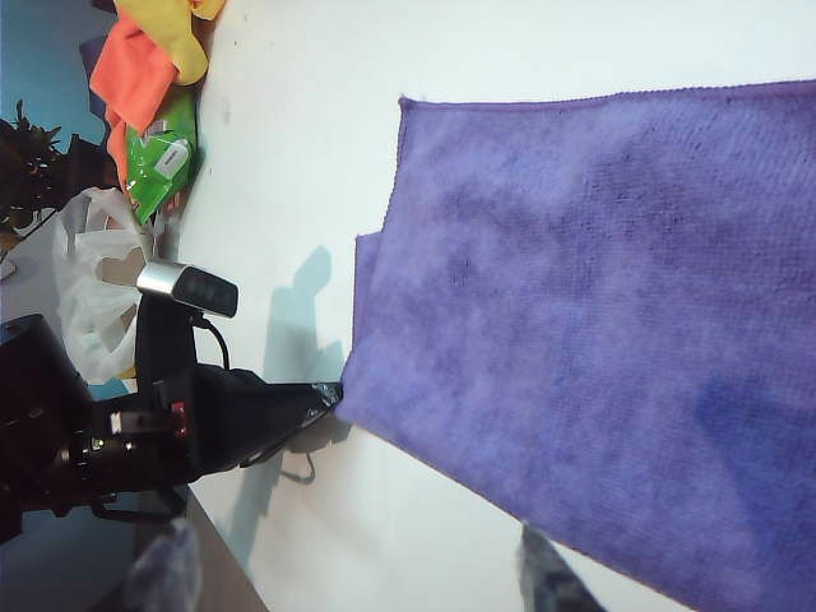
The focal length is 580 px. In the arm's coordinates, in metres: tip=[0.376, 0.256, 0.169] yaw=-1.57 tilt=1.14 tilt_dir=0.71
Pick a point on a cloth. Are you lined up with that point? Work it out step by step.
Cloth: at (584, 332)
Where the gripper would land if lowered straight down: (751, 495)
Gap right in the picture ≈ -0.054 m
Gap up in the picture ≈ 0.054 m
Picture right, in the arm's axes = (cos(yaw), sin(yaw)) = (cos(-1.57), sin(-1.57)) = (0.001, -1.000)
Picture up, in the arm's axes = (-sin(yaw), cos(yaw)) = (1.000, 0.001)
Move = gap right × picture right + gap up × picture up = -0.054 × (0.001, -1.000) + 0.054 × (1.000, 0.001) = (0.054, 0.054) m
Target = tip + move = (0.376, 0.256) + (0.054, 0.054) = (0.430, 0.310) m
Length of the move = √(0.054² + 0.054²) = 0.076 m
Lined up (within 0.02 m)? 0.076 ≥ 0.02, so no
